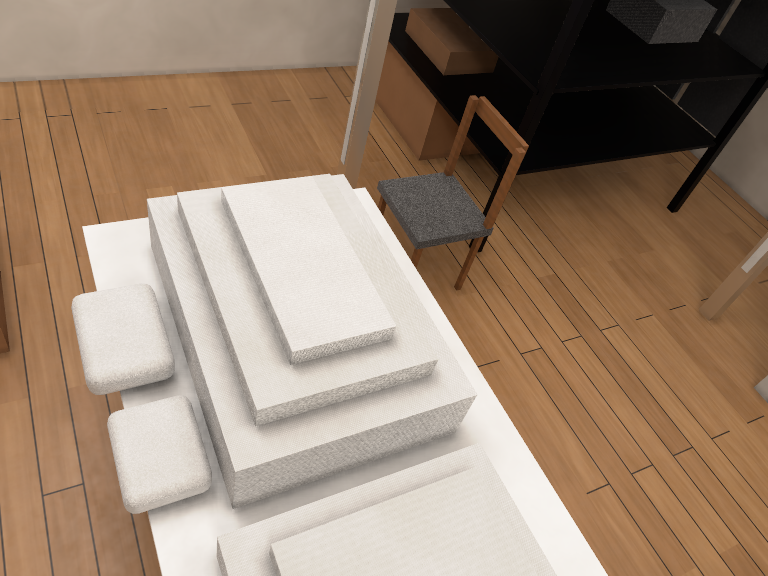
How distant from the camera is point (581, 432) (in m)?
3.029

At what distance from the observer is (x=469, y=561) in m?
1.495

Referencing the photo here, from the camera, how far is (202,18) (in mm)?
4135

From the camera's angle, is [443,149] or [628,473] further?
[443,149]

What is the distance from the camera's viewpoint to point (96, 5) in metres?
3.804

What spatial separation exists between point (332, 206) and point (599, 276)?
90.70 inches

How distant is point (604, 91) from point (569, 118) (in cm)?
55.3

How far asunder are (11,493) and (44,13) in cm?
283.1

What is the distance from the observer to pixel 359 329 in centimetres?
167.6

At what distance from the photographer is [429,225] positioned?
10.089ft

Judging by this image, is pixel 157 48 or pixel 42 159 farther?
pixel 157 48

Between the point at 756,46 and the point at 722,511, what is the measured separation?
267.0cm

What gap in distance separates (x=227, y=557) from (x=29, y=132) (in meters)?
3.165

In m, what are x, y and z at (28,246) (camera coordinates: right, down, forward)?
(-1.750, -0.204, 3.095)

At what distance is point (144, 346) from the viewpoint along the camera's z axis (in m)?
1.809

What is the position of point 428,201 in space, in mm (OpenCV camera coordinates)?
(226, -440, 3199)

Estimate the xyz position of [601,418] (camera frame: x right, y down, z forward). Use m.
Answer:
(1.076, 0.646, 3.110)

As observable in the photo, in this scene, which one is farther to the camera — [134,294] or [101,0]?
[101,0]

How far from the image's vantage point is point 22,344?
2734 millimetres

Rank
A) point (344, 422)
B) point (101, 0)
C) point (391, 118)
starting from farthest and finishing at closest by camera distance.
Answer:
point (391, 118)
point (101, 0)
point (344, 422)

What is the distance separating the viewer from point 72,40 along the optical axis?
389.4cm

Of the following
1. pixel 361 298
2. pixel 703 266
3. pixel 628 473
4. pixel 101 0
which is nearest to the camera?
pixel 361 298

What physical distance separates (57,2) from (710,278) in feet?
14.267
